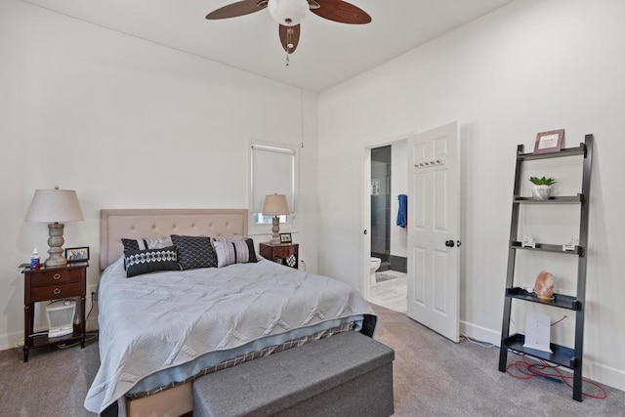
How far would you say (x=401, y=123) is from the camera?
3861 mm

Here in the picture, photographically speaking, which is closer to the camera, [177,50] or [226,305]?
[226,305]

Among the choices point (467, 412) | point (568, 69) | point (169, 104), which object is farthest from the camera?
point (169, 104)

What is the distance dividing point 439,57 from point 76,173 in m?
3.95

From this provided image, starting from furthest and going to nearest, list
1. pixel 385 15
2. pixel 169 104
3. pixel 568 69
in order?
1. pixel 169 104
2. pixel 385 15
3. pixel 568 69

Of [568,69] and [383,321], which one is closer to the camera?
[568,69]

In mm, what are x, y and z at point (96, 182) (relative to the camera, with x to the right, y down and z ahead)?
(-2211, -270, 3225)

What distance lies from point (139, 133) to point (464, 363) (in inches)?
153

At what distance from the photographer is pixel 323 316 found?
2.22 metres

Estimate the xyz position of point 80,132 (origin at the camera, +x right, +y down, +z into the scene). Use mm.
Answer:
(-2315, -760, 3148)

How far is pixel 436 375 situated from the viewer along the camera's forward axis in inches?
94.9

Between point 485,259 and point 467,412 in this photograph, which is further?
point 485,259

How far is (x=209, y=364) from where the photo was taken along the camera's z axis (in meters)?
1.76

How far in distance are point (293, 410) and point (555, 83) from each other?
10.2 feet

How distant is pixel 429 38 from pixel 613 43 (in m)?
1.63

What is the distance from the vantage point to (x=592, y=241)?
2377mm

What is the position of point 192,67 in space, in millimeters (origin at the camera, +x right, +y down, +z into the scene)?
(-1455, -1711, 3838)

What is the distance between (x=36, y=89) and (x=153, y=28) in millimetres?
1242

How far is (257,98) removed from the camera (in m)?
4.41

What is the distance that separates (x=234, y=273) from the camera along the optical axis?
2908 mm

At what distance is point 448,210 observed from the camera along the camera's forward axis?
122 inches

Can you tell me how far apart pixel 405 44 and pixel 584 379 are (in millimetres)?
3520

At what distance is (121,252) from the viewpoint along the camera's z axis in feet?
10.8
